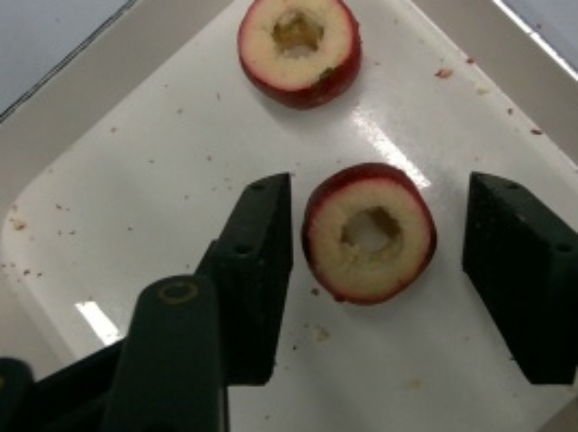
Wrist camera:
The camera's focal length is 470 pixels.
Input: A hand reaching in from which edge of the photo is less likely to knock the shallow white tray at x=81, y=202, left or right?
Output: right
Input: Assuming x increases rightward, does the shallow white tray at x=81, y=202 have a smaller x-coordinate than the image's centre pixel?
Output: yes
